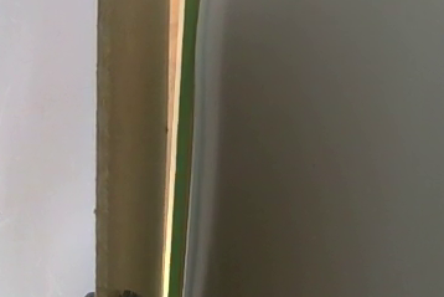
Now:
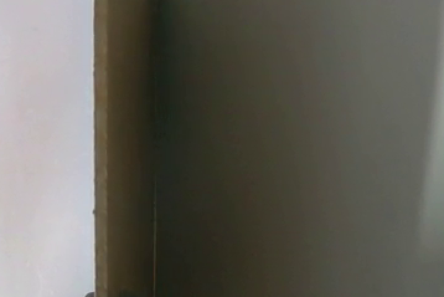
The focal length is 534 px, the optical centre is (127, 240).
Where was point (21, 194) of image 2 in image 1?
[35, 194]
